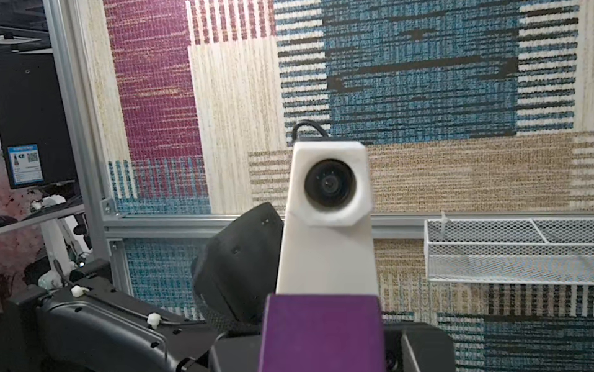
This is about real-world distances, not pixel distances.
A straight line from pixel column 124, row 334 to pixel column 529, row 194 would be 519 mm long.
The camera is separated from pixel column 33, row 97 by 798 mm.
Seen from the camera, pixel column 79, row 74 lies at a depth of 690 mm.
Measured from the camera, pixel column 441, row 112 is 566 mm away.
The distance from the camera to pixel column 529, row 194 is 563 mm.
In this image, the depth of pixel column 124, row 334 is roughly 339 mm.
